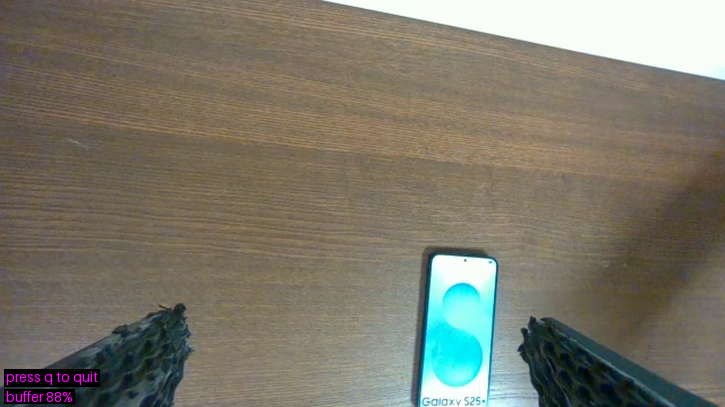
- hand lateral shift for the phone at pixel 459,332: 9.6 centimetres to the right
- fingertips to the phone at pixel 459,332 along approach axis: 20.2 centimetres
